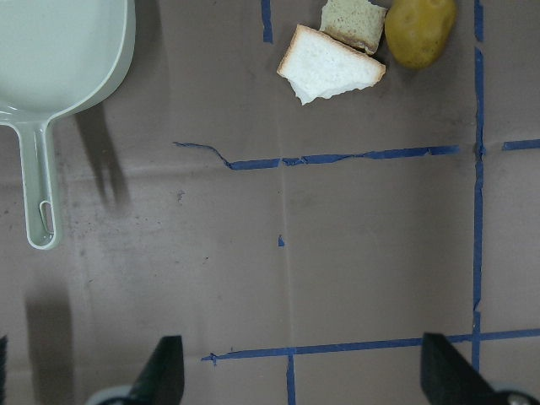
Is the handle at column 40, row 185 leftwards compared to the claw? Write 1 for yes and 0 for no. 1
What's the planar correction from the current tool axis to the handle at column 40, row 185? left by 24.4 cm / up by 4.9 cm
